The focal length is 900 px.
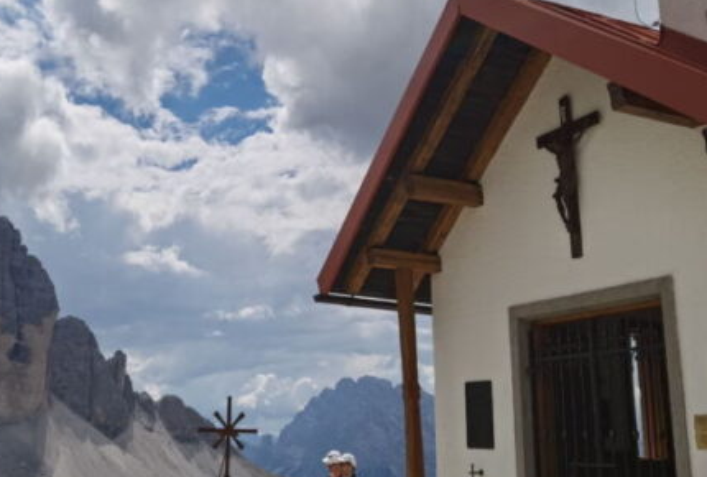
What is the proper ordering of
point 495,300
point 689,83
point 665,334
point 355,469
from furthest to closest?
point 355,469 > point 495,300 > point 665,334 > point 689,83

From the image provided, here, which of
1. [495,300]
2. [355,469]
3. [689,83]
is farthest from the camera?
[355,469]

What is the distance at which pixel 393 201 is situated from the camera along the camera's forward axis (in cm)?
1020

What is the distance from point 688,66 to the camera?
21.5ft

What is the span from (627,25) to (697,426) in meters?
4.53

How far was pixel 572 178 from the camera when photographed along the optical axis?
29.5 ft

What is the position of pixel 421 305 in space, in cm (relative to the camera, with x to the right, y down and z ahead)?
(90, 88, 1250)

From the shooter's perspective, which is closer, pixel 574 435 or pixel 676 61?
pixel 676 61

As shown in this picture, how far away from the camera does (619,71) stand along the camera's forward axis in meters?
7.13

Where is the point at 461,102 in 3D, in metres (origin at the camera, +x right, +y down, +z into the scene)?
(1.14, -1.48, 9.72)

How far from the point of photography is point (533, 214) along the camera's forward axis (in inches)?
378

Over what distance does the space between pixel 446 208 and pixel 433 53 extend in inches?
84.4

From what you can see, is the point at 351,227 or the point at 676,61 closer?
the point at 676,61

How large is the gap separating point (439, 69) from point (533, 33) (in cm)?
162

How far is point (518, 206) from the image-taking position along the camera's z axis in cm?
982

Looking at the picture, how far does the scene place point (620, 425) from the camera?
32.7ft

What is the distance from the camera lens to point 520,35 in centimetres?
822

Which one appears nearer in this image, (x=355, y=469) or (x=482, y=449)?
(x=482, y=449)

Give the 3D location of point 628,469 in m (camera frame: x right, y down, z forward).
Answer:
(2.62, 2.20, 9.17)

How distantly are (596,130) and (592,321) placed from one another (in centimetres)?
186

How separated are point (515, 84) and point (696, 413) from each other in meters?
3.87

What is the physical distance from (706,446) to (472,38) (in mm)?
4384

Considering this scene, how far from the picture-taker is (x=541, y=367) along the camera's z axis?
9519mm
